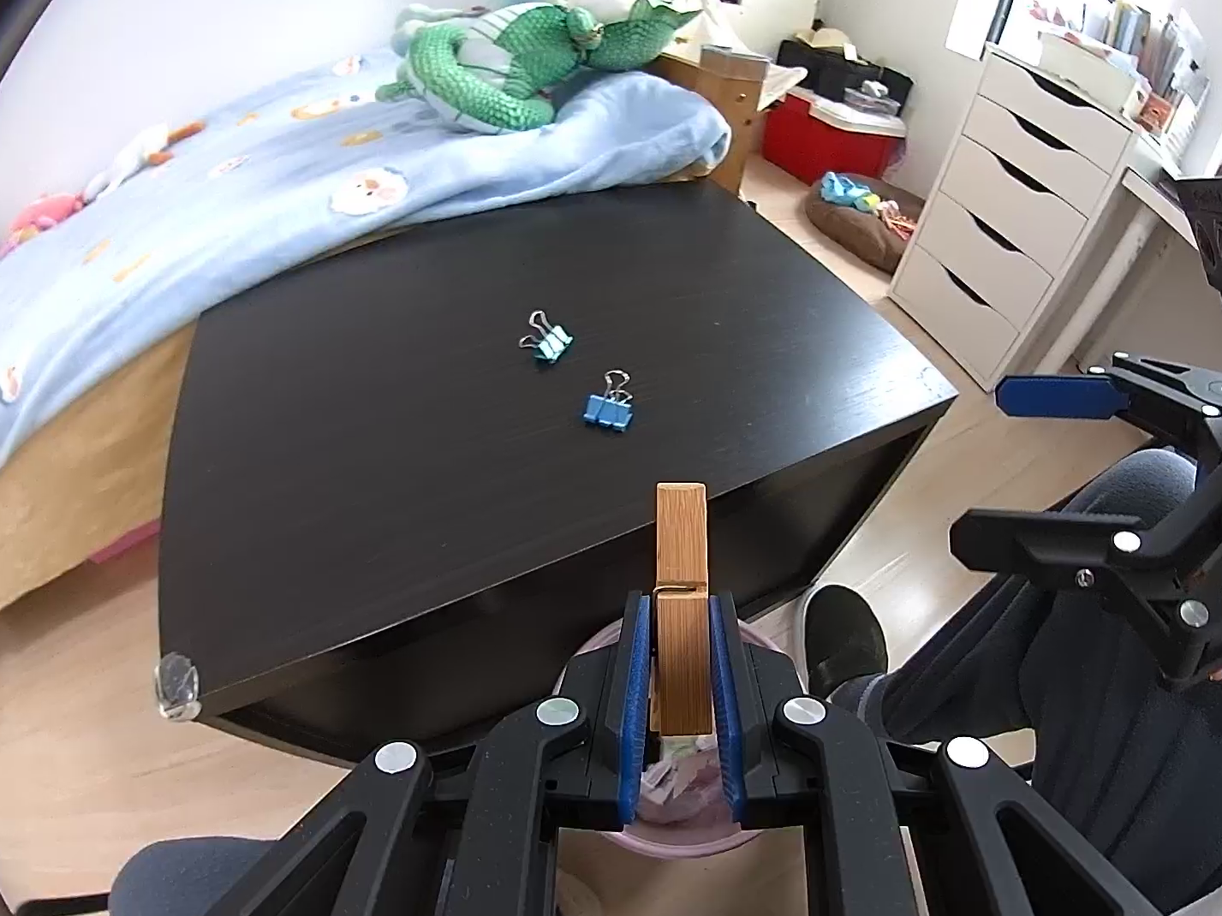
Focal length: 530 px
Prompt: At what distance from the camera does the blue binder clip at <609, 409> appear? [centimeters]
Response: The depth is 30.9 centimeters.

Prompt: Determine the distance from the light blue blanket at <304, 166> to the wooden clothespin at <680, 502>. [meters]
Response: The distance is about 0.754 meters.

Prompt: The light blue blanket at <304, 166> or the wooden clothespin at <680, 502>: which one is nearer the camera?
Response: Going with the wooden clothespin.

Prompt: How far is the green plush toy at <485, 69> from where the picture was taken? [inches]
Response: 17.4 inches, roughly.

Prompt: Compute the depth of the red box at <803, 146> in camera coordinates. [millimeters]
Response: Around 1427 millimeters.

